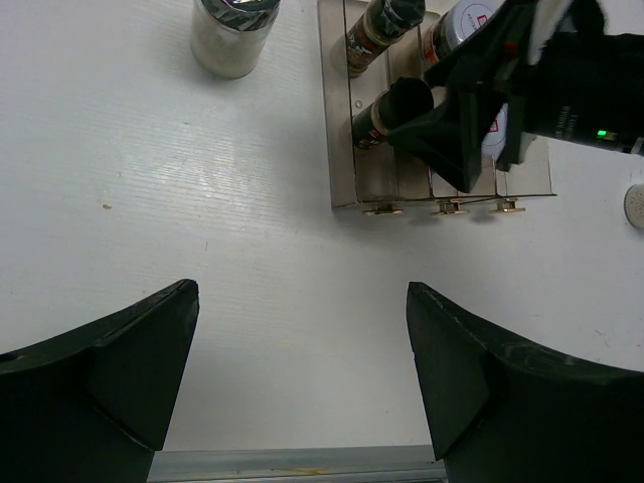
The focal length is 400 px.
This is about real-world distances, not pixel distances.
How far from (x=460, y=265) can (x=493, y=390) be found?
0.405 m

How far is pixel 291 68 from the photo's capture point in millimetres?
395

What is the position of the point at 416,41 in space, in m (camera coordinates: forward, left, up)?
(0.387, -0.100, 0.201)

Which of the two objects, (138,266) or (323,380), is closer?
(138,266)

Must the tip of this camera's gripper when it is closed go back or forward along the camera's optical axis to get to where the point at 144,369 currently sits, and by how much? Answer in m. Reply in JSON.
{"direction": "back", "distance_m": 0.045}

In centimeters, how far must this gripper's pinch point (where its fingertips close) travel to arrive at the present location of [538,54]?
17.7

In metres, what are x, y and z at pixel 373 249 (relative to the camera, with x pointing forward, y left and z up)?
(0.421, -0.063, -0.004)

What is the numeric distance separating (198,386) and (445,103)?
1.008 ft

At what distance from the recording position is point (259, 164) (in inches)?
15.03

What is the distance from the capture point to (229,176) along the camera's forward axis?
372 millimetres

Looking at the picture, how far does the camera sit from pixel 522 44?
19.8 centimetres

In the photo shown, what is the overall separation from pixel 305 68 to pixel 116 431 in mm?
383

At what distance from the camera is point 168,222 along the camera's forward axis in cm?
35.3

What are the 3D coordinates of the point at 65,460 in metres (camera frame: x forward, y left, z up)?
(0.074, 0.047, -0.041)

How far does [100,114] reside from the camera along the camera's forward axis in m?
0.336

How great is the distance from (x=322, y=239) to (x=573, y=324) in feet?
1.211

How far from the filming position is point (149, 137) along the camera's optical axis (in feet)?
1.145

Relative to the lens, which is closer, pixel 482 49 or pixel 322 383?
pixel 482 49

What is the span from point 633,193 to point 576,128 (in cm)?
45.5

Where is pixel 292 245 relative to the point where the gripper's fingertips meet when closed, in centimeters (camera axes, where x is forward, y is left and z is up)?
(24.1, 1.6, 1.7)

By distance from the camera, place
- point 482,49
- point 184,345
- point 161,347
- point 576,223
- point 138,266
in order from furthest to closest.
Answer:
point 576,223 > point 138,266 > point 482,49 > point 184,345 > point 161,347

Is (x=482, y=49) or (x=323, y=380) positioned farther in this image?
(x=323, y=380)

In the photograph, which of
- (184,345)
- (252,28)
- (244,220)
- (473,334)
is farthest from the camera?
(244,220)

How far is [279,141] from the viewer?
1.276 feet

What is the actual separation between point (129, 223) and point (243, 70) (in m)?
0.173

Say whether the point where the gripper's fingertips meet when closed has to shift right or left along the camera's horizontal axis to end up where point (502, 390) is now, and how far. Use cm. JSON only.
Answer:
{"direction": "right", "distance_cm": 4.0}

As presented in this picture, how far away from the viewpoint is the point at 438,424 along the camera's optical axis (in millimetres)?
110
